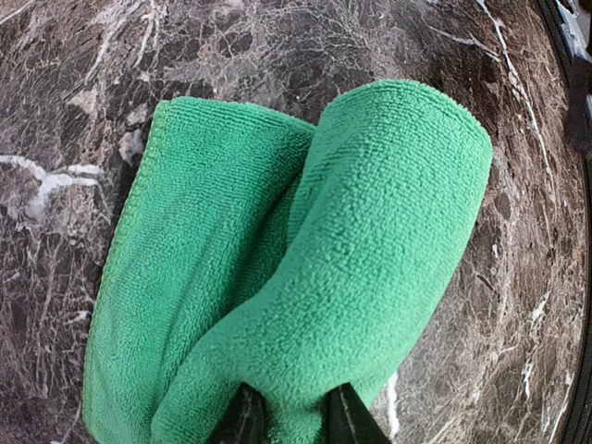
Prompt: depth of the green towel seen at [305, 260]
Answer in mm. A rough figure will do. Spell it out.
Response: Seventy-six millimetres

Prompt: The green towel seen at [305, 260] is the target. How far do I shift sideways and vertically to align (mm)? A rough figure will do. Spell it out.
Response: Two millimetres to the right and forty-eight millimetres up

